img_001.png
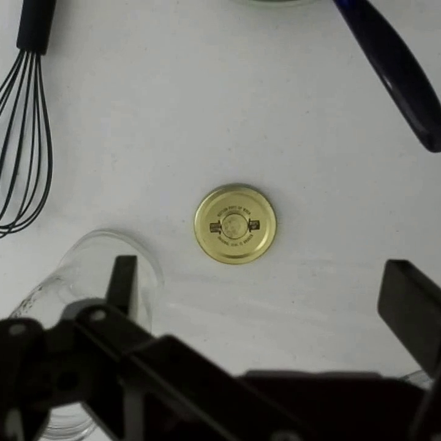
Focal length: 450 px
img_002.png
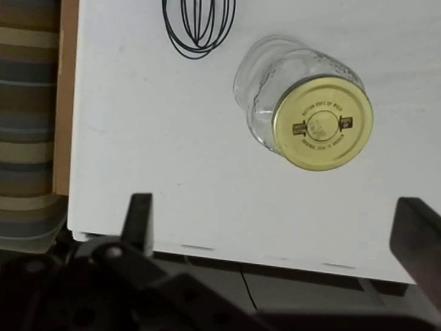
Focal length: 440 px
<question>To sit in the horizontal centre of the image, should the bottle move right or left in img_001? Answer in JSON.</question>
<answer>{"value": "right"}</answer>
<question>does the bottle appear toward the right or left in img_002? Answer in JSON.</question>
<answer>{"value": "right"}</answer>
